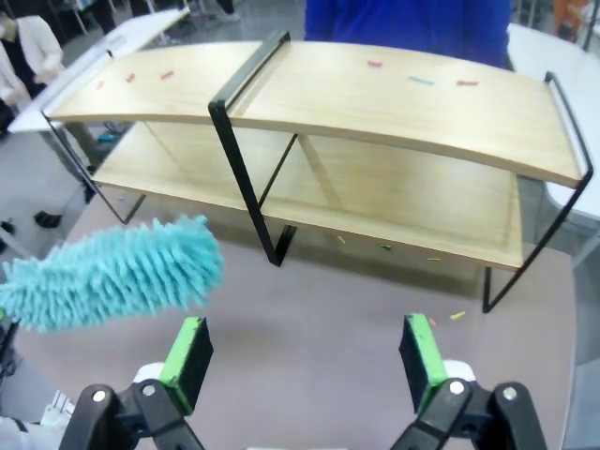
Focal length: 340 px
Query: farther from camera: point [146, 363] or point [125, 45]?
Result: point [125, 45]
Query: Point [585, 288] or point [183, 212]: which one is nearer the camera?
Result: point [183, 212]
Query: Q: distance between point [23, 315] and point [251, 426]? (Unit: meters) Round it.
Result: 0.38
